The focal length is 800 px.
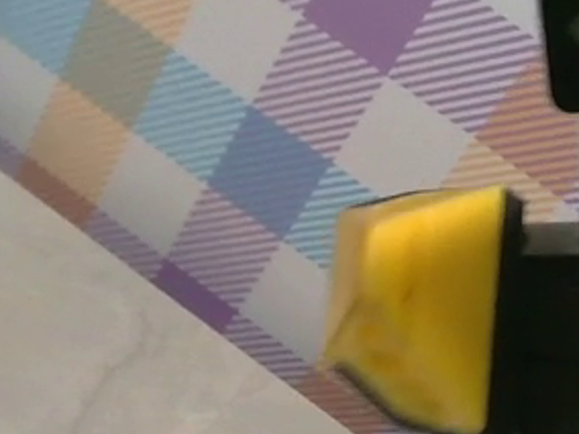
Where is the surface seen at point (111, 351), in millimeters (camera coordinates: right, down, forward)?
(-135, 103, 605)

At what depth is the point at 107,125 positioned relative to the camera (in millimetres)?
774

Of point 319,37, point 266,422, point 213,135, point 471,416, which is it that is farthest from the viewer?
point 213,135

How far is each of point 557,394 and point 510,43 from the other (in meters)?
0.494

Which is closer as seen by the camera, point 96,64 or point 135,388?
point 135,388

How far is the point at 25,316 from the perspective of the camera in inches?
23.20

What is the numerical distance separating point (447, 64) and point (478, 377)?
1.683 ft

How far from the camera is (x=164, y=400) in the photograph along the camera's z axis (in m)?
0.589

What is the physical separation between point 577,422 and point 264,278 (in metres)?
0.580

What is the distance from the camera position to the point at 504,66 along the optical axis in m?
0.641

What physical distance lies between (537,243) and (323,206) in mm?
517

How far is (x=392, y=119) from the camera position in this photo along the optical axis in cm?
68.1

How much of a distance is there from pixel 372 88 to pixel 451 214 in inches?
20.82

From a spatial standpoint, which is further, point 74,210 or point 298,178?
point 74,210

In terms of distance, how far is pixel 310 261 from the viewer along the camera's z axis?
2.410 ft

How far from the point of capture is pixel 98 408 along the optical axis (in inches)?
21.49

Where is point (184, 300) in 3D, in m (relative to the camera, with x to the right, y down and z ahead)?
(-0.103, 0.083, 0.791)

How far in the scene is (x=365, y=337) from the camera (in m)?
0.147

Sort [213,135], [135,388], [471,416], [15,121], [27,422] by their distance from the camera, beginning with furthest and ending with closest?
[15,121], [213,135], [135,388], [27,422], [471,416]

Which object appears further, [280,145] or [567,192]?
[280,145]

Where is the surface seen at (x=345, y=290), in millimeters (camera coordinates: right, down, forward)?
(10, 13, 145)

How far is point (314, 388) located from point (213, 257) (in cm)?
15.9

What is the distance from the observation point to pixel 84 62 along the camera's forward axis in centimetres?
76.7
